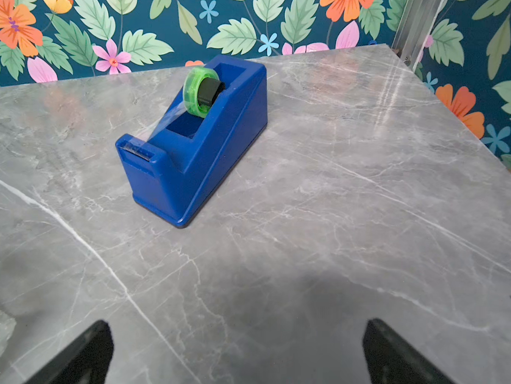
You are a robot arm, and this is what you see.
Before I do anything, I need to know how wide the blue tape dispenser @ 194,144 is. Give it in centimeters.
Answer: 7.7 centimeters
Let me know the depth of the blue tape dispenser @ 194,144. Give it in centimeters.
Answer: 20.0 centimeters
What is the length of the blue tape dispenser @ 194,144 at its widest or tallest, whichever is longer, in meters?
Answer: 0.158 meters
